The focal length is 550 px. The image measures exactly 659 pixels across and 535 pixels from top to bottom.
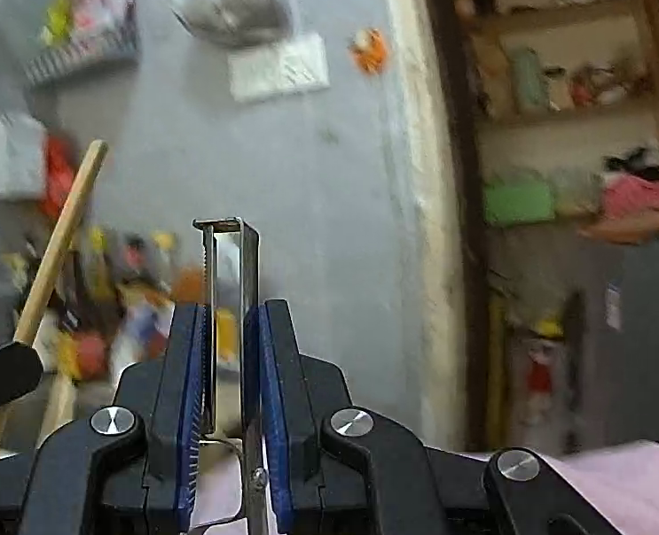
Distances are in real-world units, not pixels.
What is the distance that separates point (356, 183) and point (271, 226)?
16.2cm

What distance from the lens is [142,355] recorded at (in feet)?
2.731

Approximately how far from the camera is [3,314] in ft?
2.988

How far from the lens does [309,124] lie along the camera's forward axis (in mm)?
859

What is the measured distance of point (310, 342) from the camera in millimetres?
906

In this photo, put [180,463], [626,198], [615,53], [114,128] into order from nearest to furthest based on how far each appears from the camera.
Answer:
[180,463] → [114,128] → [626,198] → [615,53]

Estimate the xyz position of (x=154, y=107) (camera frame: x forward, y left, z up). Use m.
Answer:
(0.959, 0.327, 0.300)

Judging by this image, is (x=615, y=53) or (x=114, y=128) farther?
(x=615, y=53)

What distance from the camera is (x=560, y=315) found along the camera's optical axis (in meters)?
1.830

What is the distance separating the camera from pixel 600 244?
4.105 ft

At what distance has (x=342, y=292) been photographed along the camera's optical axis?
87.7 centimetres

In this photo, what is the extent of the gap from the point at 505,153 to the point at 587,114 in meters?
0.368

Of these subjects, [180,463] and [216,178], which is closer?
[180,463]

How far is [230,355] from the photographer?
0.120 metres

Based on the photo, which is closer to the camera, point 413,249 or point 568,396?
point 413,249

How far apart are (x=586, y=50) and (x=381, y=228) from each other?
154.8 centimetres

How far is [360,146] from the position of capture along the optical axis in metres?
0.837

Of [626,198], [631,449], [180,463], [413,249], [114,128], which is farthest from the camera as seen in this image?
[626,198]

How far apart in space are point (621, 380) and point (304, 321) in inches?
29.14

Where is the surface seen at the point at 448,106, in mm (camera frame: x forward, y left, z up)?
(883, -208, 263)

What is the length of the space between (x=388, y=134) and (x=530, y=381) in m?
1.180

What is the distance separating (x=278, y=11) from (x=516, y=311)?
1.577 metres

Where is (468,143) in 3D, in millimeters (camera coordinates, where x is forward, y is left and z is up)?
(1648, -445, 370)
